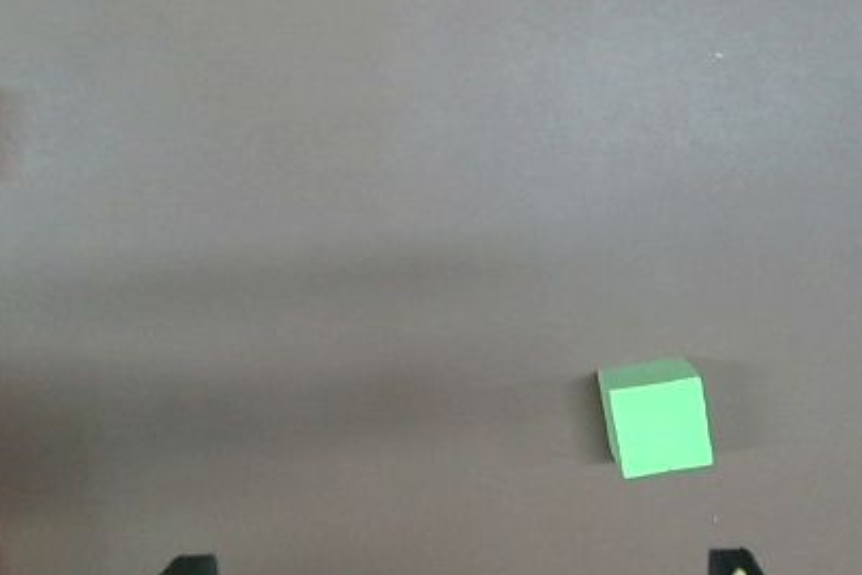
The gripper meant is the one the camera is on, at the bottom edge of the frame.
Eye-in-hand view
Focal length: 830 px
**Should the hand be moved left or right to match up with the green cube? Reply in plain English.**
Compared with the jaws, the green cube is off to the right.

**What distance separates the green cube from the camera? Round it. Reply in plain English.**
Judging by eye, the green cube is 53 cm from the camera.

